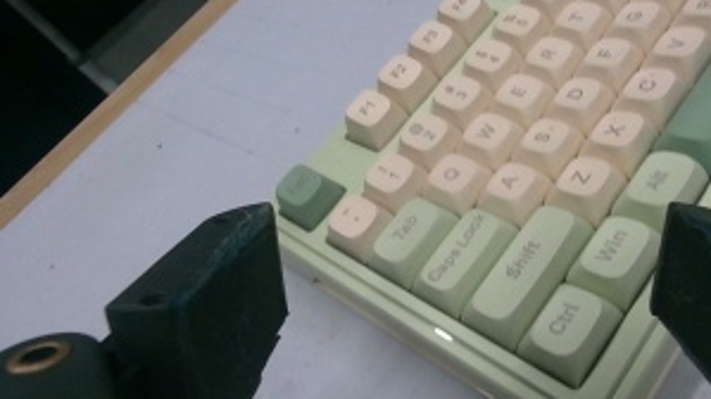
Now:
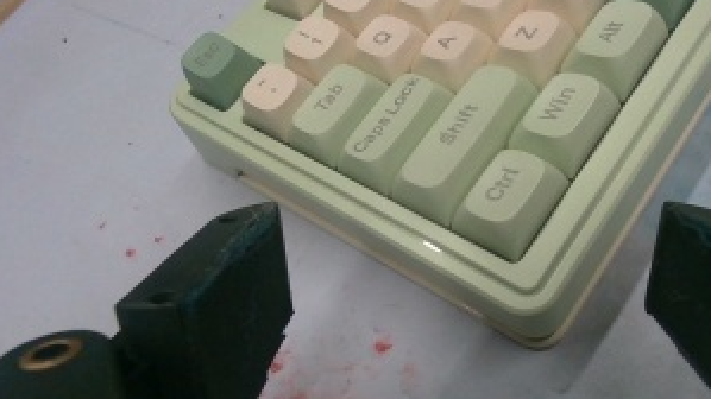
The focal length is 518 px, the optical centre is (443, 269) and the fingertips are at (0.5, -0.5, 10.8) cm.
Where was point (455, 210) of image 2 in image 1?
[521, 338]
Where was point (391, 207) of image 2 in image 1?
[460, 330]
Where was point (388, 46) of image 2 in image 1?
[457, 182]
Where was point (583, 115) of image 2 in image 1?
[635, 258]
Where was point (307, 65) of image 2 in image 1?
[386, 197]
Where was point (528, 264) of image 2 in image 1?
[588, 391]
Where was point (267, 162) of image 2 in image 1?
[349, 281]
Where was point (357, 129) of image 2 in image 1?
[431, 258]
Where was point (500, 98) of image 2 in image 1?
[560, 238]
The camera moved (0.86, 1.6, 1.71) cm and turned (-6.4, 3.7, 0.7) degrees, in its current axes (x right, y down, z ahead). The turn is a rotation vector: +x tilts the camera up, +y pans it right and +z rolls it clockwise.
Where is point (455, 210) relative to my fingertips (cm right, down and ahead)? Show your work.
In image 1: (521, 338)
Lens distortion: small
Without the rotation = (521, 338) rotated by (6.4, -3.7, -0.7) degrees = (487, 279)
Parallax in y = 279 - 210 = 69 px
Pixels from centre = 279 - 269 = 10 px
Depth = (focal length * move down - pixels from centre * move ahead) / parallax = (518 * 1.6 - 10 * 1.71) / 69 = (828.8 - 17.1) / 69 = 811.7 / 69 = 11.8 cm
Right of the camera = (x - centre x) * depth / focal length = (455 - 443) * 11.8 / 518 = 0.3 cm
Down from the camera = (y - centre y) * depth / focal length = (210 - 269) * 11.8 / 518 = -1.3 cm
Offset = (right, down, depth) - fingertips = (0.3, -1.3, 11.8) - (0.5, -0.5, 10.8) = (-0.2, -0.8, 1.0) cm
Between the fingers? maybe
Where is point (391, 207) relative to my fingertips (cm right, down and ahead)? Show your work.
In image 1: (460, 330)
Lens distortion: small
Without the rotation = (460, 330) rotated by (6.4, -3.7, -0.7) degrees = (427, 272)
Parallax in y = 272 - 207 = 65 px
Pixels from centre = 272 - 269 = 3 px
Depth = (focal length * move down - pixels from centre * move ahead) / parallax = (518 * 1.6 - 3 * 1.71) / 65 = (828.8 - 5.13) / 65 = 823.67 / 65 = 12.7 cm
Right of the camera = (x - centre x) * depth / focal length = (391 - 443) * 12.7 / 518 = -1.3 cm
Down from the camera = (y - centre y) * depth / focal length = (207 - 269) * 12.7 / 518 = -1.5 cm
Offset = (right, down, depth) - fingertips = (-1.3, -1.5, 12.7) - (0.5, -0.5, 10.8) = (-1.8, -1.0, 1.9) cm
Between the fingers? no
